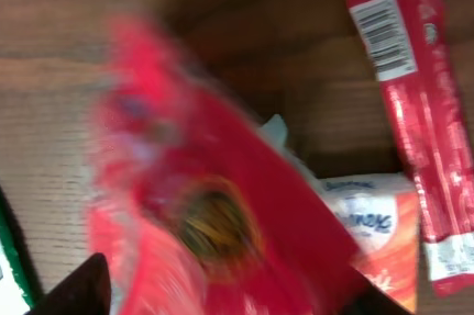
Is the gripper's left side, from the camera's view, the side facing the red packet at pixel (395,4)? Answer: No.
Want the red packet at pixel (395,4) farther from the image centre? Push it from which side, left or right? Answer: Left.
